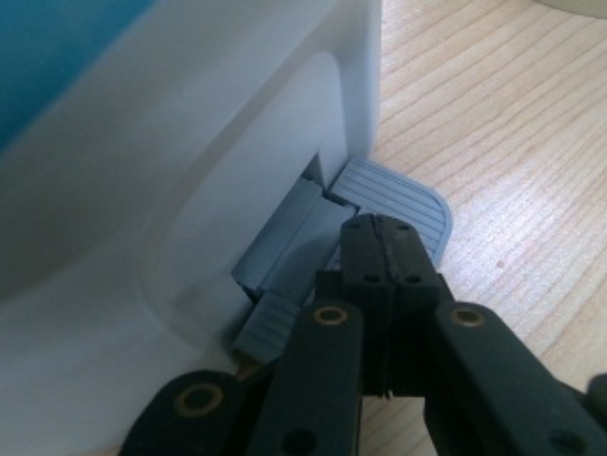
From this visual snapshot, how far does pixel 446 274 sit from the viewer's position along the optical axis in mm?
117

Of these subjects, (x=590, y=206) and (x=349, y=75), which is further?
(x=590, y=206)

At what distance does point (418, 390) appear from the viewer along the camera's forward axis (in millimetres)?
78

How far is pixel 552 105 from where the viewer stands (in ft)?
0.457

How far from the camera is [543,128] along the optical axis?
0.135 meters

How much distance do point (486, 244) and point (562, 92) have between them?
0.228 ft

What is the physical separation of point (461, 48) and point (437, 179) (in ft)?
0.210

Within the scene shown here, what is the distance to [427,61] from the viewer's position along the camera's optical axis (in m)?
0.157

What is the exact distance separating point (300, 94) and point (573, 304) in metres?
0.092

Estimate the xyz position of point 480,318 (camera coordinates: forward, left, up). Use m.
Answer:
(0.067, -0.030, -0.015)

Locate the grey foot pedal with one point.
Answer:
[404,194]

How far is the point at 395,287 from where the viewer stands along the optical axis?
0.242ft

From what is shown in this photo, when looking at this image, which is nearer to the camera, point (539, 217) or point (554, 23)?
point (539, 217)

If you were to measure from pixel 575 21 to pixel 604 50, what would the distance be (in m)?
0.018

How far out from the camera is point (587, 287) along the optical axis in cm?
10.9

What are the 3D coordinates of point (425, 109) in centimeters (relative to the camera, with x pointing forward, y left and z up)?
(14.6, -4.5, 4.3)

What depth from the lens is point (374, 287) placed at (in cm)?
7.3

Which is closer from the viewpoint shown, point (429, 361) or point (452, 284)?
point (429, 361)
